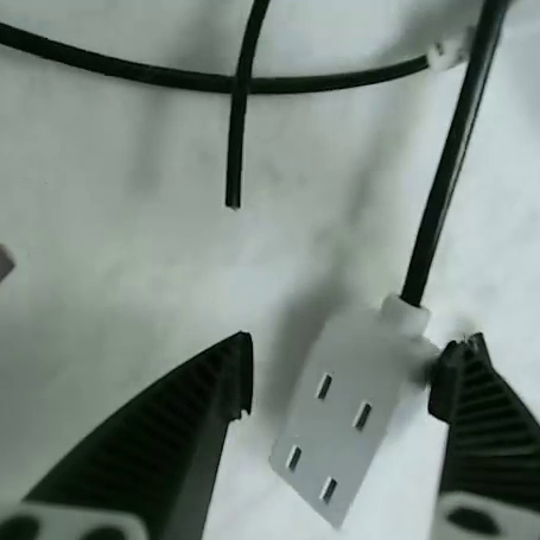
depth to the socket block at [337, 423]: 0.149 metres
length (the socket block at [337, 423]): 0.063 metres
